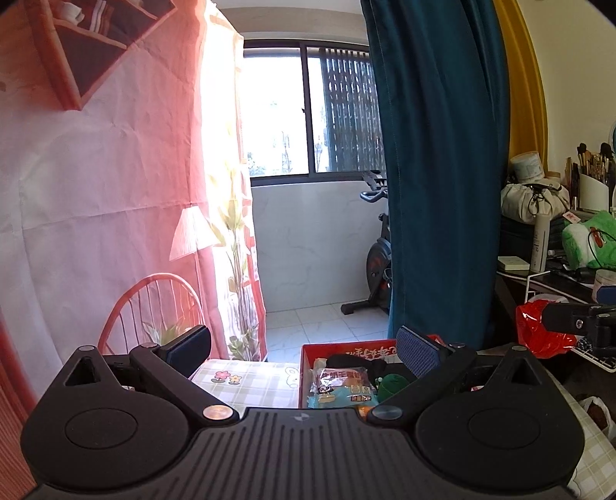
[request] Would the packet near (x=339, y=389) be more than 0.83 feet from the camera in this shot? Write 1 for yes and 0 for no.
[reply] 1
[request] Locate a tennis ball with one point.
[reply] I don't see a tennis ball.
